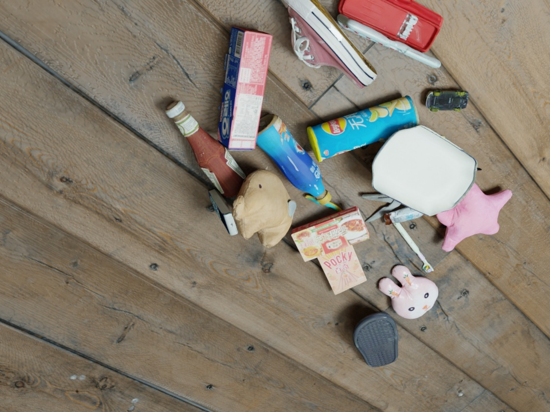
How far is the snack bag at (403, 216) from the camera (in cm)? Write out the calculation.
Edges: (385, 222), (422, 213)
Actual size across the line of sight ≈ 8.5 cm
Size in the image = sqrt((422 - 385)^2 + (222 - 213)^2) = 38 px
Focal length ≈ 530 px
Distance from the camera = focal length * actual size / size in the image = 530 * 8.5 / 38 = 118.6 cm
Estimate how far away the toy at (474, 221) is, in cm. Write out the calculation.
Edges: (438, 221), (512, 192)
Actual size across the line of sight ≈ 18.1 cm
Size in the image = sqrt((512 - 438)^2 + (221 - 192)^2) = 79 px
Distance from the camera = focal length * actual size / size in the image = 530 * 18.1 / 79 = 121.4 cm
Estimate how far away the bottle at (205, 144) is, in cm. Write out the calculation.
Edges: (170, 103), (239, 191)
Actual size across the line of sight ≈ 20.7 cm
Size in the image = sqrt((239 - 170)^2 + (191 - 103)^2) = 112 px
Distance from the camera = focal length * actual size / size in the image = 530 * 20.7 / 112 = 98.0 cm
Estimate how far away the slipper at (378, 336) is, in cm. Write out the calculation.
Edges: (375, 313), (375, 367)
Actual size across the line of sight ≈ 13.7 cm
Size in the image = 367 - 313 = 54 px
Distance from the camera = focal length * actual size / size in the image = 530 * 13.7 / 54 = 134.5 cm
